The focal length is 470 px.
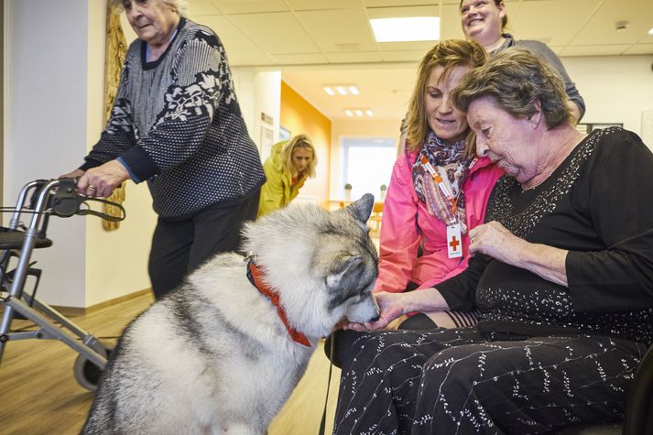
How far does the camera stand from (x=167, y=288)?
2.00 m

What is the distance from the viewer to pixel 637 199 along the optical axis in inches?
41.5

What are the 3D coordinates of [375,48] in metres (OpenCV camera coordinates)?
(0.64, -2.21, 6.20)

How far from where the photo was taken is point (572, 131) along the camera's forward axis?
1.34 metres

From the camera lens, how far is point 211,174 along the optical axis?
186 centimetres

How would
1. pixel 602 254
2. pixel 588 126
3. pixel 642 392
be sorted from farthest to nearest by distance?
pixel 588 126 → pixel 602 254 → pixel 642 392

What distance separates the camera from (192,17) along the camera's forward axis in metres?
5.53

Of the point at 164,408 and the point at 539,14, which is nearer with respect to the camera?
the point at 164,408

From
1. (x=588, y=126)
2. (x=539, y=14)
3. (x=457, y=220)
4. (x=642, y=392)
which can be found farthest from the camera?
(x=588, y=126)

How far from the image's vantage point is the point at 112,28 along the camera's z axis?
420cm

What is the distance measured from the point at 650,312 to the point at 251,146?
1.49m

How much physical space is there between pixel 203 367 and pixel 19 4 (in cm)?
424

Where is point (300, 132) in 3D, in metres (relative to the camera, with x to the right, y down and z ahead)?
(-0.63, -2.10, 11.66)

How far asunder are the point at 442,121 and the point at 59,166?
11.7ft

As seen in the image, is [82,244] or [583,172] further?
[82,244]

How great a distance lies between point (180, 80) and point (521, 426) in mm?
1528

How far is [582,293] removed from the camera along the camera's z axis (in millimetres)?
1057

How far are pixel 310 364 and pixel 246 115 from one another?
497 cm

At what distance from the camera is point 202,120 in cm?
168

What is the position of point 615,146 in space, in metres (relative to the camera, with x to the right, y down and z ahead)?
(0.70, -0.17, 1.14)

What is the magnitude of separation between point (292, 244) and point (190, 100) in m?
0.77

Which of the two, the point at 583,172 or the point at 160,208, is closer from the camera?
the point at 583,172

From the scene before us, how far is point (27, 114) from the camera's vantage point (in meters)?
4.07
